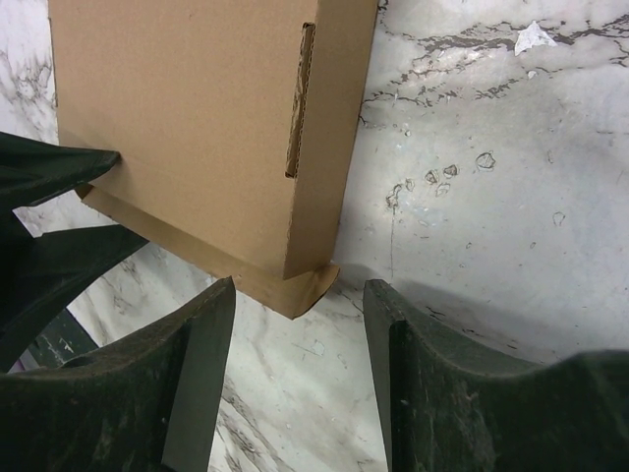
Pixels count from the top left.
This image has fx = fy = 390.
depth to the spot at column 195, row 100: 15.9 centimeters
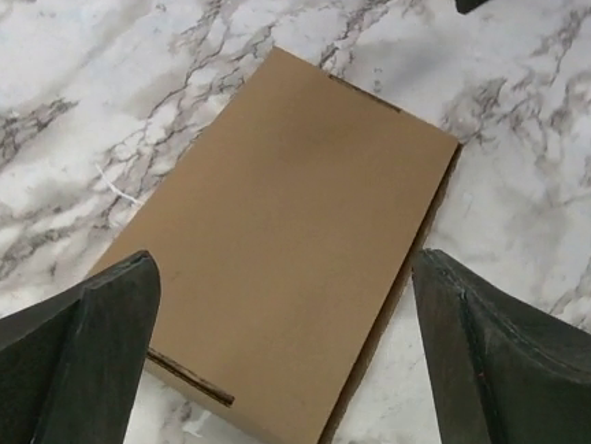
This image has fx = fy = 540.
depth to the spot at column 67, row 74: 35.0 centimeters
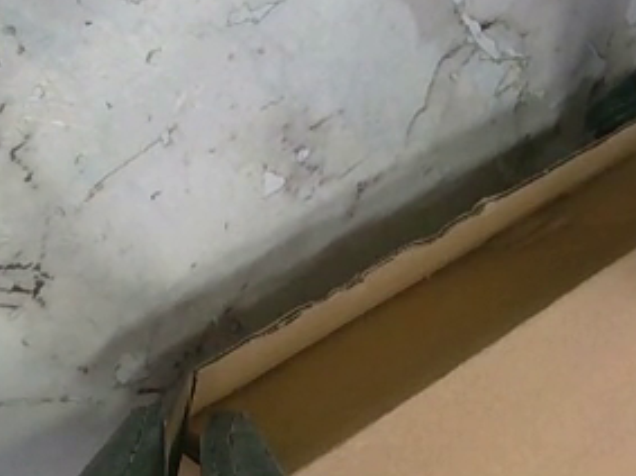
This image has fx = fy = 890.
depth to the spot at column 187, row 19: 15.0 centimeters
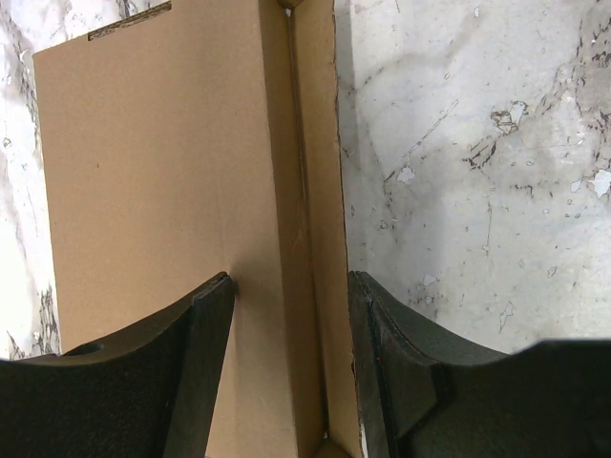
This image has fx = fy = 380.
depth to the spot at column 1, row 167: 25.4 centimeters
